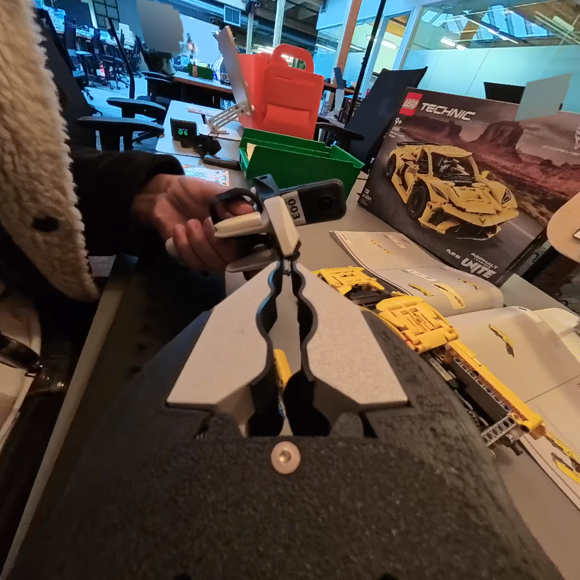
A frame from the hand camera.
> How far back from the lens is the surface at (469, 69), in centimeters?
around 373.5 cm
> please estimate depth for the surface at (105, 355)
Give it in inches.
around 7.3 in
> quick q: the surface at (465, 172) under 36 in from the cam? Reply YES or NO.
YES
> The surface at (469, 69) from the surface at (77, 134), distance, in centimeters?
around 536.5 cm
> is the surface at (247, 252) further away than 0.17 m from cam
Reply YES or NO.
YES
